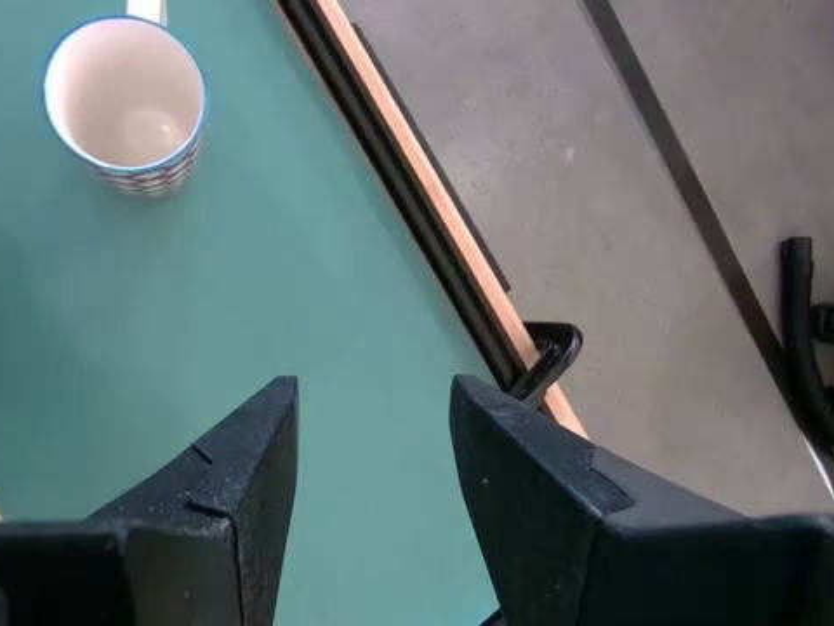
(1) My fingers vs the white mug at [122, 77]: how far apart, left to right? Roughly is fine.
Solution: Left: 14 cm
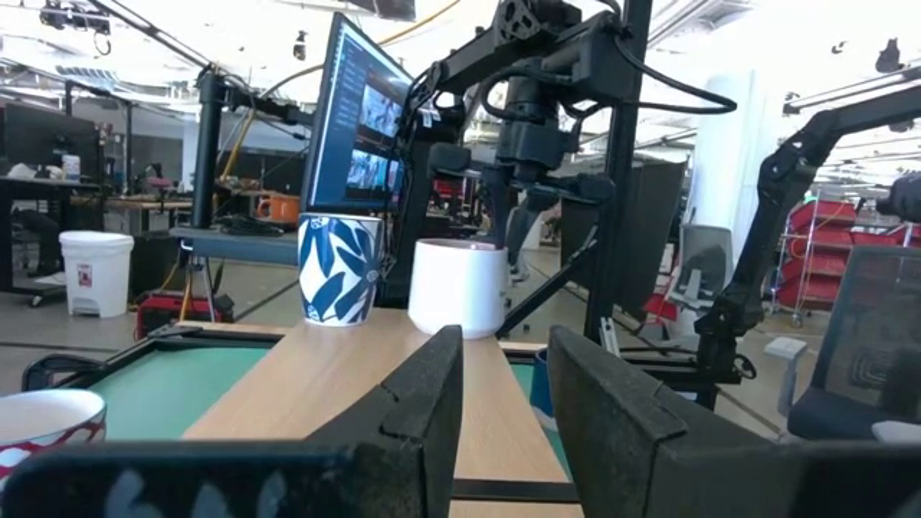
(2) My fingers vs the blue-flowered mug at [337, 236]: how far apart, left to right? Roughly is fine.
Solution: Left: 13 cm
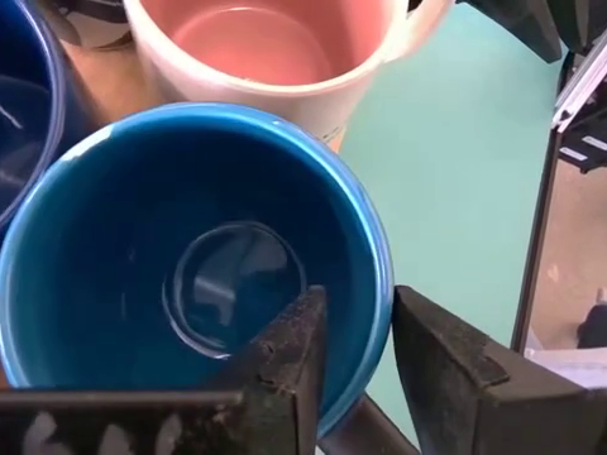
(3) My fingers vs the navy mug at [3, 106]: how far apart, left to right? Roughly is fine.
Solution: Left: 15 cm
